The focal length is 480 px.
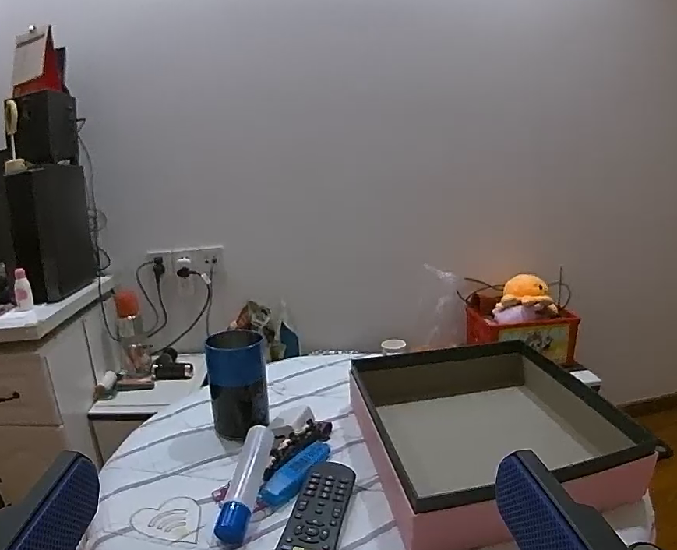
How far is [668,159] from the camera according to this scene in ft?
5.104

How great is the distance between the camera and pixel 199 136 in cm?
141.2

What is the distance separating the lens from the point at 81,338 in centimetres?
118.6

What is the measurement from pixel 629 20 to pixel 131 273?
210.8 cm

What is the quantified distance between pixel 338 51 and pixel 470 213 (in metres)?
0.668

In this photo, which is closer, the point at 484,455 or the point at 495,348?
the point at 484,455

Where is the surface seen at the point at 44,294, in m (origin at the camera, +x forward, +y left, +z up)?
(1.117, 0.786, -0.038)

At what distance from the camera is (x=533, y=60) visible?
4.767ft

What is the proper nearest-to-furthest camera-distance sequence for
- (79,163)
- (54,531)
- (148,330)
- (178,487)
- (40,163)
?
(54,531), (178,487), (40,163), (79,163), (148,330)

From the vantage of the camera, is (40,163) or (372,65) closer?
(40,163)

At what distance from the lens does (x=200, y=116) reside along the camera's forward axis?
4.592ft

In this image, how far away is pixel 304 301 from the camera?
1.535m

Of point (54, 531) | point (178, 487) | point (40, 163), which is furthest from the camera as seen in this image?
point (40, 163)

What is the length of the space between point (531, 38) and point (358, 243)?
961 mm

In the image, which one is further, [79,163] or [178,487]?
[79,163]

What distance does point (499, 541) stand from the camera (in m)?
0.326

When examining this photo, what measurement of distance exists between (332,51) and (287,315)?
0.854 meters

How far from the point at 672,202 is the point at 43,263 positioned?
2.205 m

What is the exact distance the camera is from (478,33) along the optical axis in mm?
1422

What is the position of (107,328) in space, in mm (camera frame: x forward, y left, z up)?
(1353, 707, -156)

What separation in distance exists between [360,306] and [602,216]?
959 millimetres

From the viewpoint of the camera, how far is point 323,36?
138.7 centimetres

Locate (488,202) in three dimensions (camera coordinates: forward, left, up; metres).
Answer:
(1.524, -0.494, 0.241)
